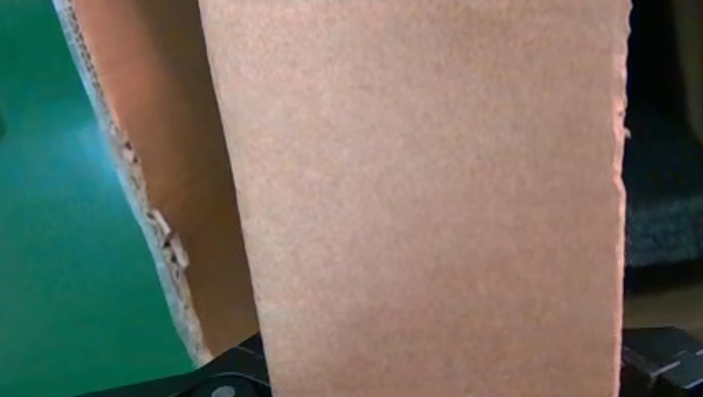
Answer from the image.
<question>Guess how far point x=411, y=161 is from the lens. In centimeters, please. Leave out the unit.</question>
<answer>10.4</answer>
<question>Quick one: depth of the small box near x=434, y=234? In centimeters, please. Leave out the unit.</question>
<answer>10.6</answer>
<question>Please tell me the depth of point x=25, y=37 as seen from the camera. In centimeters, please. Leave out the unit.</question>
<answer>126.3</answer>
